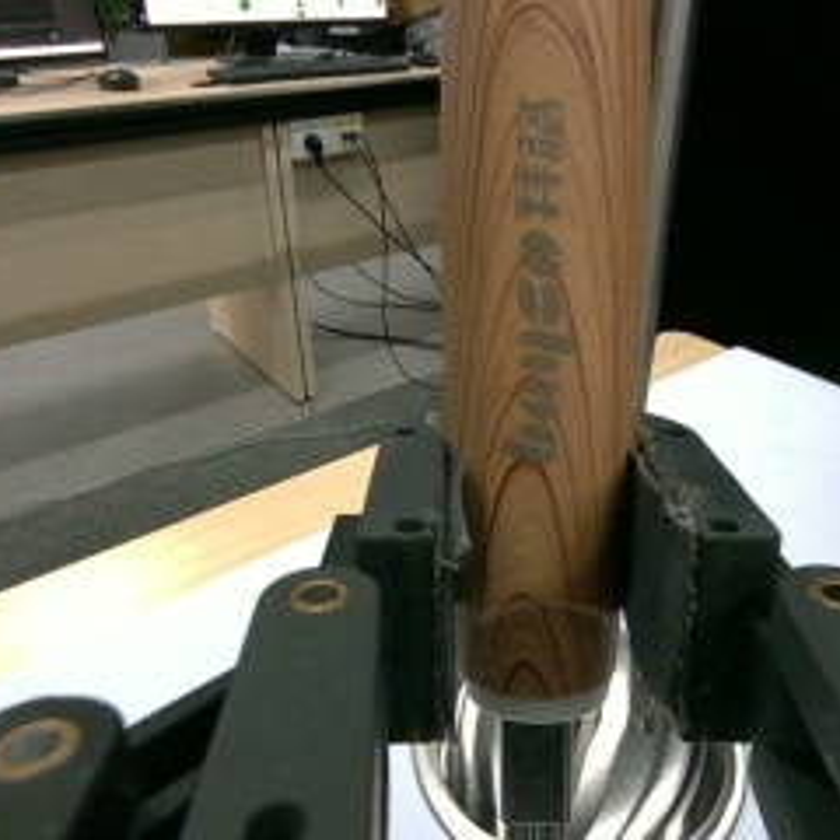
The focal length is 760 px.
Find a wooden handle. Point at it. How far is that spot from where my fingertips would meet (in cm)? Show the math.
Where the fingertips would meet: at (540, 462), depth ≈ 11.2 cm
Wooden handle: at (547, 61), depth ≈ 8.2 cm
Forward = object depth − fingertip depth = 8.2 − 11.2 = -3.0 cm
Right of the fingertips ≈ -0.2 cm
Down from the fingertips ≈ -4.5 cm
Straight-line distance = √(forward² + right² + down²) = √((-3.0)² + (-0.2)² + (-4.5)²) = 5.4 cm
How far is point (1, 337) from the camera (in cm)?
139.4
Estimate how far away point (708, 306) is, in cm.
146.3
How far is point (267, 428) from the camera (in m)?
1.76
